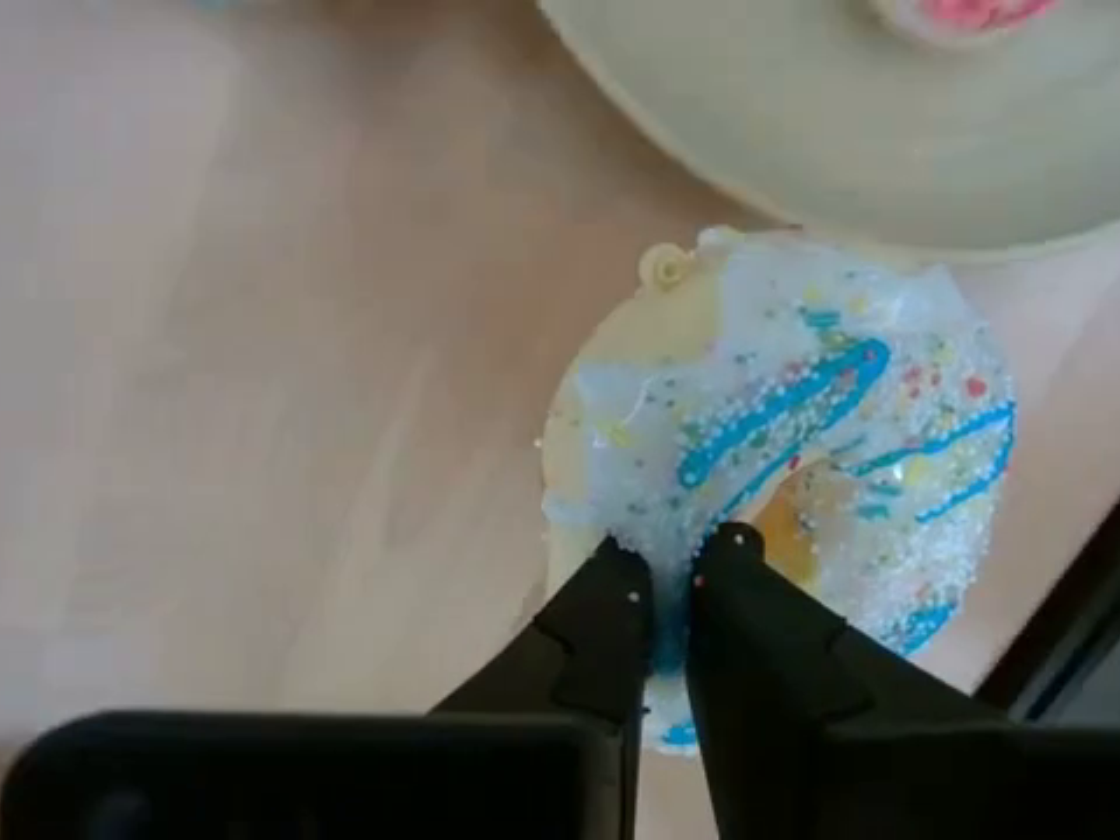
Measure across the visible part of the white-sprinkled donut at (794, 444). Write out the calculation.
Physical span ≈ 7.3 cm
Opposite edges: (550, 556), (998, 353)
Apparent span = √((998 − 550)² + (556 − 353)²) = 492 px
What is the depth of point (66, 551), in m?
0.151
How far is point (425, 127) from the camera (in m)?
0.136
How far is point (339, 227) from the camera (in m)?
0.139
